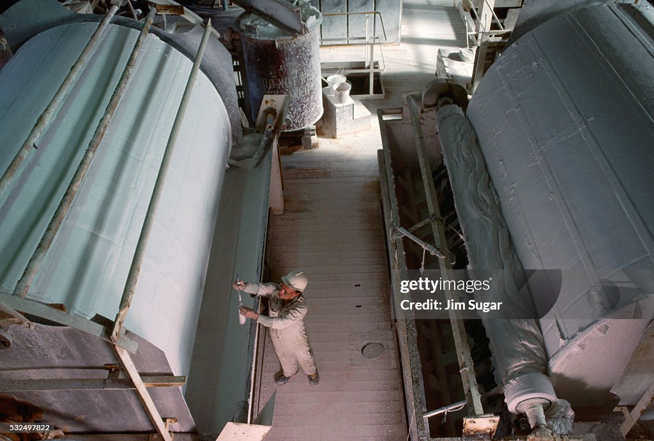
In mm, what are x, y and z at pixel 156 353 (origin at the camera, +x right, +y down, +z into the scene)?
(-1043, 818, 3127)

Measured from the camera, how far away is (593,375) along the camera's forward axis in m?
3.65

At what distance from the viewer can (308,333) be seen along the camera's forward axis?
17.1ft

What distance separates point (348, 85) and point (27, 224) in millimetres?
5238

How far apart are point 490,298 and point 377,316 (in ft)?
5.02

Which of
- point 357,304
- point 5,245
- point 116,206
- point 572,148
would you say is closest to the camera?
point 5,245

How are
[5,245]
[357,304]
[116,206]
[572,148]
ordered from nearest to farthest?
[5,245], [116,206], [572,148], [357,304]

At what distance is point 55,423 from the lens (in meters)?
3.61

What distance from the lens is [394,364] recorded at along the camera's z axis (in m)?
4.89

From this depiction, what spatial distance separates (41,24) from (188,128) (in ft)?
5.79

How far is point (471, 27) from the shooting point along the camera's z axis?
9.56 meters

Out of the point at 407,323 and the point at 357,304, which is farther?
the point at 357,304

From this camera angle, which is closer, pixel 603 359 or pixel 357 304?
pixel 603 359

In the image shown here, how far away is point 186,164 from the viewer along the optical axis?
4.29 m

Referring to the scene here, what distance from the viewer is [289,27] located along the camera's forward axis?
6473mm

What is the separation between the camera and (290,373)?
4797mm

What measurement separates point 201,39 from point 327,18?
560 cm

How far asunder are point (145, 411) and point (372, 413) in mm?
2038

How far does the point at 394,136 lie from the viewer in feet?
20.8

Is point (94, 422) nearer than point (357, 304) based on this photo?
Yes

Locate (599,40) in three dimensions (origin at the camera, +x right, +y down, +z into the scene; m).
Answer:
(2.48, -1.64, 4.64)

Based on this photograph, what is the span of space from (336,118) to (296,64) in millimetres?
1057

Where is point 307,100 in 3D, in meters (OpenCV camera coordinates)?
(-0.27, -1.66, 7.07)
